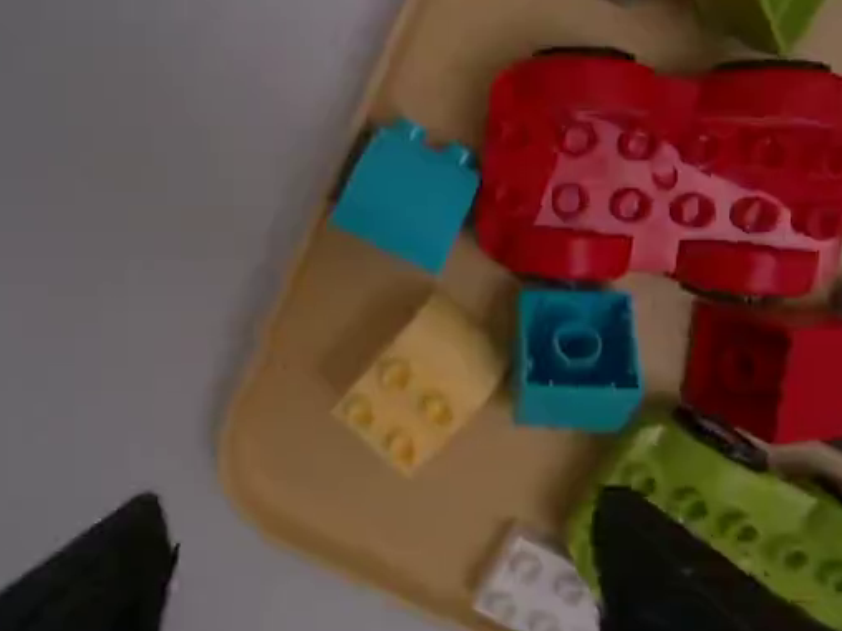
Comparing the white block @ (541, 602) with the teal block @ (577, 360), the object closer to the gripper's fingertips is the teal block.
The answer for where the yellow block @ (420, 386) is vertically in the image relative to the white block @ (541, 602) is up.
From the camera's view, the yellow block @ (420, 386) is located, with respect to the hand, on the right.
